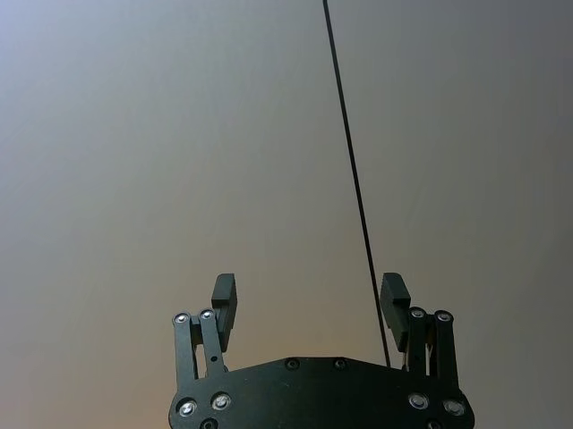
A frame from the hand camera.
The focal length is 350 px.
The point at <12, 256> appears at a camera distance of 38.6 cm.
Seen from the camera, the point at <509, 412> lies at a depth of 37.4 cm.
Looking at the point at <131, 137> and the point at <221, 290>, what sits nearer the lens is the point at <221, 290>.
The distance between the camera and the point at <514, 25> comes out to 32.2 cm.
